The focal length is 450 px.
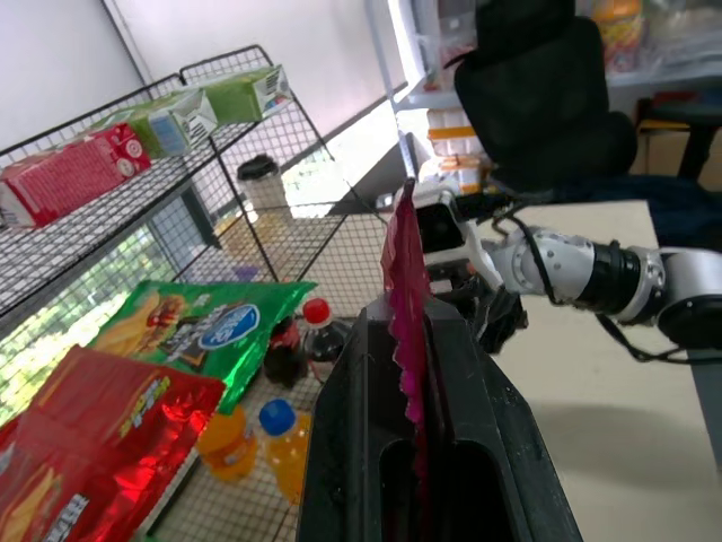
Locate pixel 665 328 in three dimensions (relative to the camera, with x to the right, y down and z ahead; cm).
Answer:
(24.3, 4.4, 35.0)

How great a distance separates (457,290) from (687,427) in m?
0.297

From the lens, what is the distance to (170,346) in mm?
323

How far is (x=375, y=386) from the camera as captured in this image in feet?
0.220

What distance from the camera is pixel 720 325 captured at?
32.7 centimetres

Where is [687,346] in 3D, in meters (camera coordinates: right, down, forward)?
(0.259, 0.059, 0.348)

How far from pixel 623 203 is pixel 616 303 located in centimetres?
45.8

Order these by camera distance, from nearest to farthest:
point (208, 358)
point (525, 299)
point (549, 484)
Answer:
point (549, 484), point (208, 358), point (525, 299)

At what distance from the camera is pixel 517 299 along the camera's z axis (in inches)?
13.27

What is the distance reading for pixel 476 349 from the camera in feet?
0.241

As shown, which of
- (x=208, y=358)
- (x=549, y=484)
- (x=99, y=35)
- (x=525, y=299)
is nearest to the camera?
(x=549, y=484)

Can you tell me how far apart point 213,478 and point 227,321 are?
25.9cm

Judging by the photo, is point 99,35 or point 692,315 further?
point 99,35

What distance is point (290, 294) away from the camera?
35.4 cm

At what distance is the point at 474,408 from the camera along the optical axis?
0.205ft

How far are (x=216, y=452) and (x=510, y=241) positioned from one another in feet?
1.140

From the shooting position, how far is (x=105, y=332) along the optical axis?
367 mm

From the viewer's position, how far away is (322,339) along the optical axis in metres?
0.479

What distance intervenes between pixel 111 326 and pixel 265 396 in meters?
0.243

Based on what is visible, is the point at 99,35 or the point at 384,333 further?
the point at 99,35

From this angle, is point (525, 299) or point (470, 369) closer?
point (470, 369)

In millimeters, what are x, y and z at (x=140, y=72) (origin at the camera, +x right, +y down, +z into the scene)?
(-471, -427, 935)

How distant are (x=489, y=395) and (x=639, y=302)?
349 millimetres
